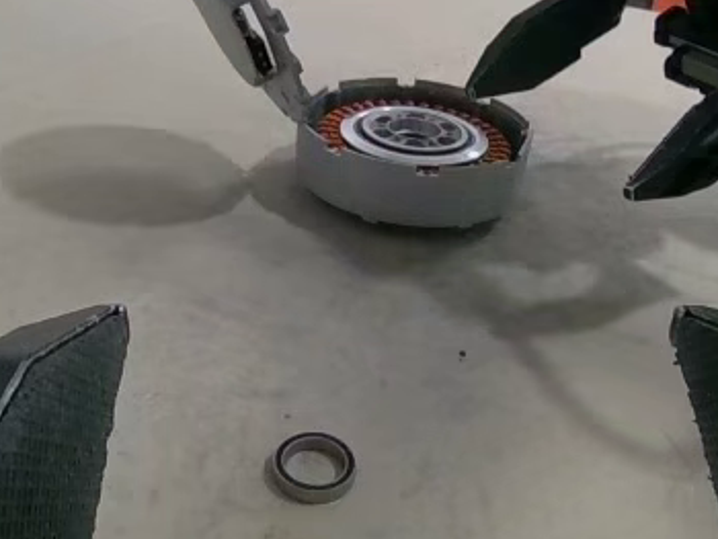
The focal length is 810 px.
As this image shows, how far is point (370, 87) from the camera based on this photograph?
1.122 feet

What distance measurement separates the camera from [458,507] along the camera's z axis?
18.8 cm

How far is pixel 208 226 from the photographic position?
0.286m

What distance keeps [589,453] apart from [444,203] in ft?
0.370

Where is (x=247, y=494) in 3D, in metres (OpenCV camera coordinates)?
(-0.026, 0.052, 0.184)

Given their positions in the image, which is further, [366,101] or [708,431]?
[366,101]

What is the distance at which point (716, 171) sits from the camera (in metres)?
0.247

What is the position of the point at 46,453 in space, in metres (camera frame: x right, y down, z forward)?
(-0.030, 0.018, 0.077)

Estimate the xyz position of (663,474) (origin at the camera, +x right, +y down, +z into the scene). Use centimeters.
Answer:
(7.6, 5.2, 20.4)

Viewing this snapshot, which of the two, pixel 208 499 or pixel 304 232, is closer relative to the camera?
pixel 208 499

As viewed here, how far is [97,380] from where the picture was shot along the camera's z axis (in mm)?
94

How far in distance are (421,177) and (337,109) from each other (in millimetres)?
65

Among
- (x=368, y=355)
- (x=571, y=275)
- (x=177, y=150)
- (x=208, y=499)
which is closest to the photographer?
(x=208, y=499)

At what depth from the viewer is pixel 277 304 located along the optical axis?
0.250 m

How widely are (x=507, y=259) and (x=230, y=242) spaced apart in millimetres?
97

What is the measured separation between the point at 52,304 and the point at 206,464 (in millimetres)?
80

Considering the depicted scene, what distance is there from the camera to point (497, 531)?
7.20 inches

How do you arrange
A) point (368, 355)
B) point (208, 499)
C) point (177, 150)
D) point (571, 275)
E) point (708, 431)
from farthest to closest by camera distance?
point (177, 150)
point (571, 275)
point (368, 355)
point (208, 499)
point (708, 431)

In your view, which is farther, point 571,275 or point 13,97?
point 13,97

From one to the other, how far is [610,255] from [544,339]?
0.218 feet

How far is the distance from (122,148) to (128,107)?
0.143ft

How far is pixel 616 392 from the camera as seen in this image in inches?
9.05

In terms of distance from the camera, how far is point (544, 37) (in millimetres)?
292
